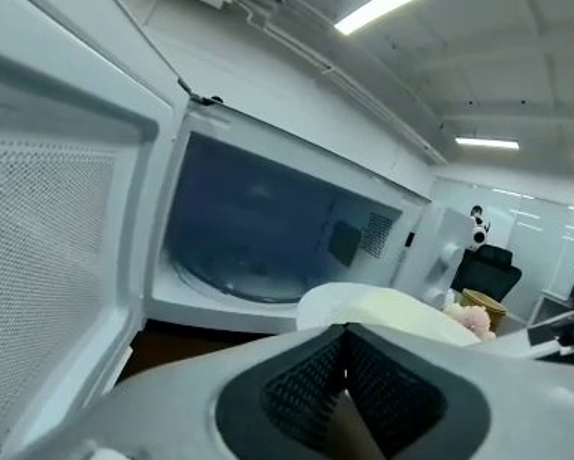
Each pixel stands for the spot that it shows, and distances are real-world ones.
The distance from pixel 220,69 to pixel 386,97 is 2.7 meters.
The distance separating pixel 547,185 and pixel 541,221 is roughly 0.7 meters.
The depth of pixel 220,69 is 2.8 meters.
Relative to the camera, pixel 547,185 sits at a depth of 2.3 meters.
